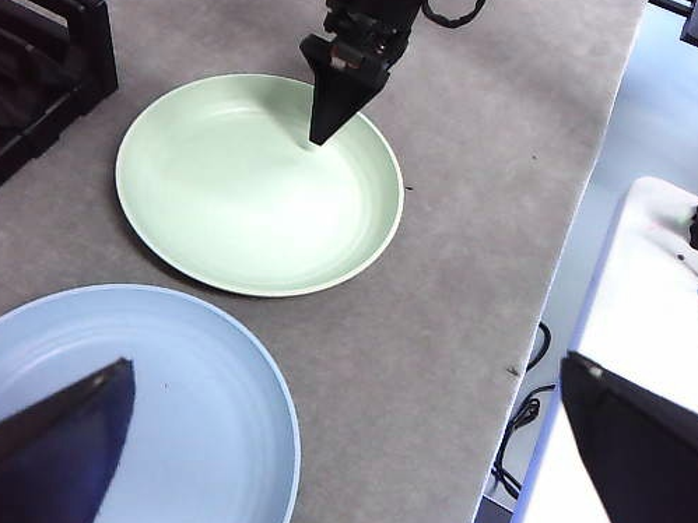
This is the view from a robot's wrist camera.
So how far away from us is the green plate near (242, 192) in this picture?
46.2 centimetres
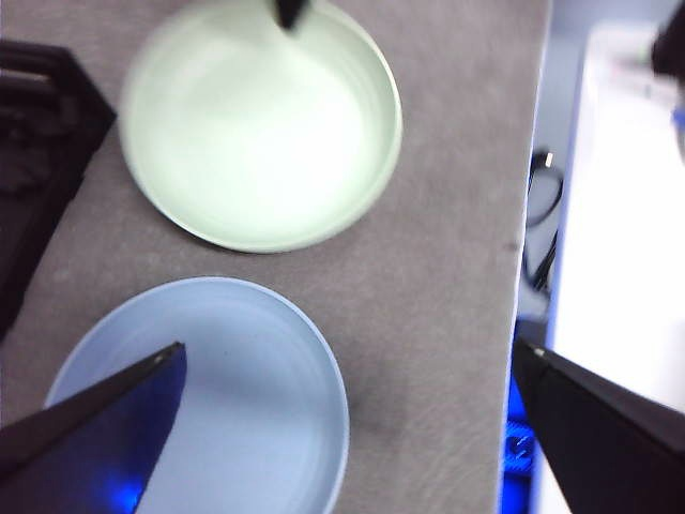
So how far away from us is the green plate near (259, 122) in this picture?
42.4 centimetres
